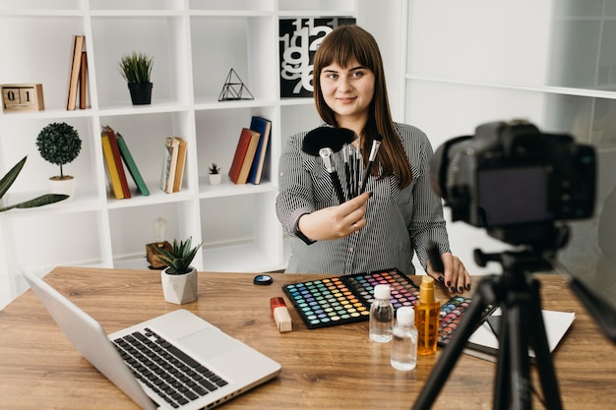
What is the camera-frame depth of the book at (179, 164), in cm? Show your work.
Edges: (181, 137), (178, 192)
Real size parallel to the image plane ≈ 28.3 cm
Size in pixels = √((181 - 178)² + (192 - 137)²) = 55 px
Focal length ≈ 590 px
Depth = focal length · real size / size in pixels = 590 · 28.3 / 55 = 303.6 cm
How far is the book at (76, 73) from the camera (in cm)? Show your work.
Edges: (79, 35), (70, 111)
Real size parallel to the image plane ≈ 35.9 cm
Size in pixels = √((79 - 70)² + (111 - 35)²) = 77 px
Depth = focal length · real size / size in pixels = 590 · 35.9 / 77 = 275.1 cm
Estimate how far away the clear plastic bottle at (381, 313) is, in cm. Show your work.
Edges: (381, 284), (381, 343)
Real size parallel to the image plane ≈ 12.7 cm
Size in pixels = 343 - 284 = 59 px
Depth = focal length · real size / size in pixels = 590 · 12.7 / 59 = 127.0 cm
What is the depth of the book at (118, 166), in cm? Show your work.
Edges: (106, 125), (129, 198)
Real size parallel to the image plane ≈ 38.3 cm
Size in pixels = √((129 - 106)² + (198 - 125)²) = 77 px
Depth = focal length · real size / size in pixels = 590 · 38.3 / 77 = 293.5 cm
